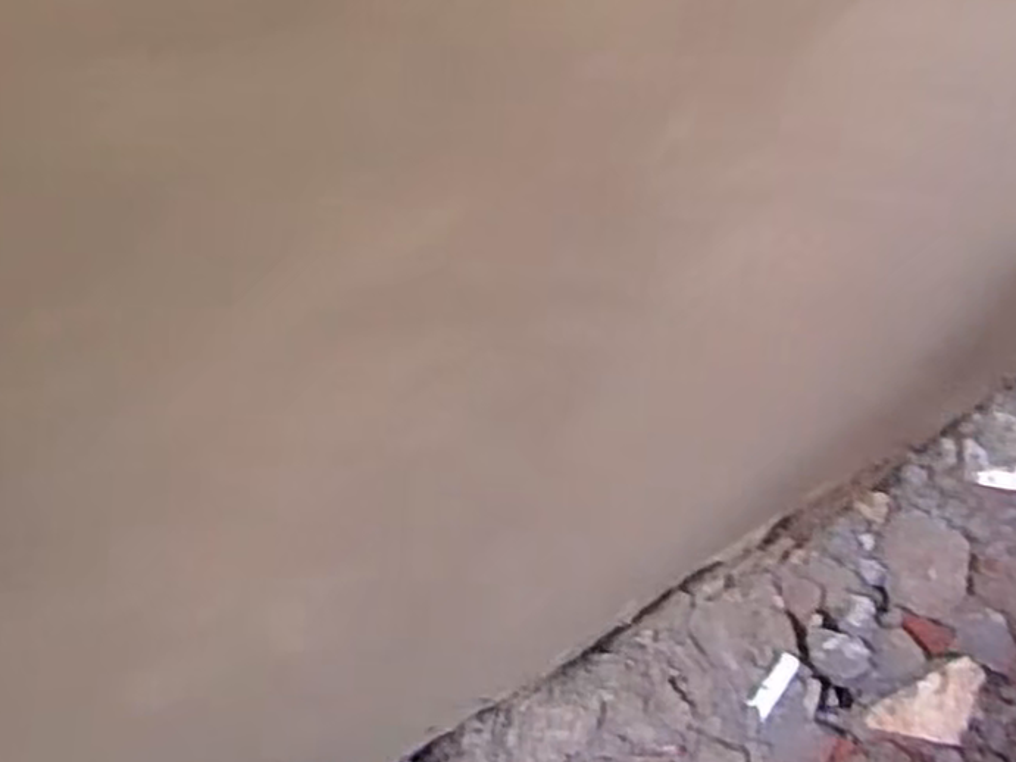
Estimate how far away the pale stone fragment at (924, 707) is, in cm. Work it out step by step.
Opposite edges: (868, 731), (979, 666)
Actual size ≈ 12.1 cm
Apparent size = √((979 − 868)² + (731 − 666)²) = 129 px
Focal length ≈ 1010 px
Distance = focal length × actual size ÷ apparent size = 1010 × 12.1 ÷ 129 = 94.7 cm
